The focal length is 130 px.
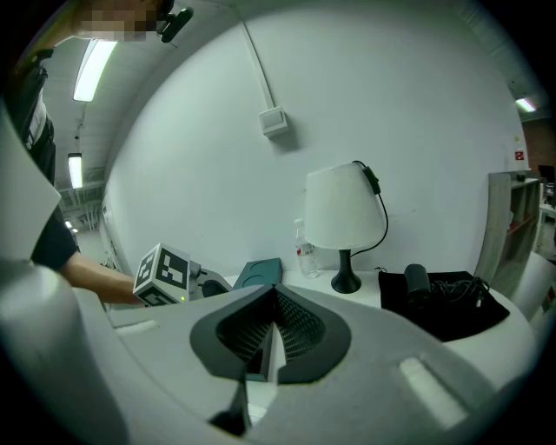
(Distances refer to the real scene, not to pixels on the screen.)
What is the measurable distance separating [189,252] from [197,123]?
73.6cm

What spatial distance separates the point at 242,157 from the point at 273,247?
0.389 meters

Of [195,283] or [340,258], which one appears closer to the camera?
[195,283]

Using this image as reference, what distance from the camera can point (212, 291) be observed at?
0.774ft

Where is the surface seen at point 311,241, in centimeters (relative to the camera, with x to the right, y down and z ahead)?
(8.7, 5.3, 31.4)

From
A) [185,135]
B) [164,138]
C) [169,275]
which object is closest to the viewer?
[169,275]

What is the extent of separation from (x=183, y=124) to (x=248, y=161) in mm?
489

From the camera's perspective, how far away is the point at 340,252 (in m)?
0.369

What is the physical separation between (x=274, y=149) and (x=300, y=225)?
291 mm

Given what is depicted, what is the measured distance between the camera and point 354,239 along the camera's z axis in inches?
9.55

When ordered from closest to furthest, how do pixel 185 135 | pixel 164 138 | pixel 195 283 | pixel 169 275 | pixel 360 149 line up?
pixel 169 275 < pixel 195 283 < pixel 360 149 < pixel 185 135 < pixel 164 138

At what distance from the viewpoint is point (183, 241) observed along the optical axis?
72.4 centimetres

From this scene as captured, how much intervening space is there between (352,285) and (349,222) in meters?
0.249

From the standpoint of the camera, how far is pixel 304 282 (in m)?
0.458

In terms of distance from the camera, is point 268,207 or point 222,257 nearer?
point 268,207

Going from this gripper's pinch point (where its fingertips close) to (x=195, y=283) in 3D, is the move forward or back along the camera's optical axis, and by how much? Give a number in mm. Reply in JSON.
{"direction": "forward", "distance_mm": 97}

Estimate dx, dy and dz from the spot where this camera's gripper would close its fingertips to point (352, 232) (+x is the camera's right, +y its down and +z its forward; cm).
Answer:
(16.2, -2.7, 13.7)

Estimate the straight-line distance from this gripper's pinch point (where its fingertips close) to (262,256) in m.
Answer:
0.483

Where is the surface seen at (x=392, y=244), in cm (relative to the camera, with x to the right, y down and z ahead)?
(44.7, 9.6, 40.2)

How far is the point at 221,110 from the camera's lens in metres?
0.462

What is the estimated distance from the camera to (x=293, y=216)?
49.1 centimetres

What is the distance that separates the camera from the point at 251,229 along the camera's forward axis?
55.6cm

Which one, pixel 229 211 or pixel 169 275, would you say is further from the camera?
pixel 229 211

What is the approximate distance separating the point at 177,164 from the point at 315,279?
0.891 meters

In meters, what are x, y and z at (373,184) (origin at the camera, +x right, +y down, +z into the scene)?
(0.201, -0.073, 0.230)

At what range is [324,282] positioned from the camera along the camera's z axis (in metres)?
0.432

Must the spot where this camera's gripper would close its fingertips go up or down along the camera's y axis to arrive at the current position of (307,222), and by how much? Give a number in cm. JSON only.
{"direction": "up", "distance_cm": 4.7}
